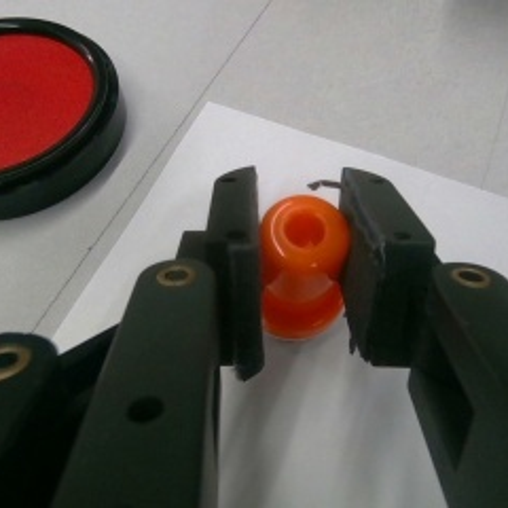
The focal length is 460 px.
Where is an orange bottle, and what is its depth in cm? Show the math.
Pixel: (305, 238)
Edges: (304, 195), (304, 337)
Size in pixels = 337 - 195 = 142 px
True size ≈ 3.3 cm
Distance = focal length × true size / size in pixels = 460 × 3.3 / 142 = 10.7 cm
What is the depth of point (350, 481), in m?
0.098
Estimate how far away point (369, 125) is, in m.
0.145
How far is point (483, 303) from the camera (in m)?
0.066
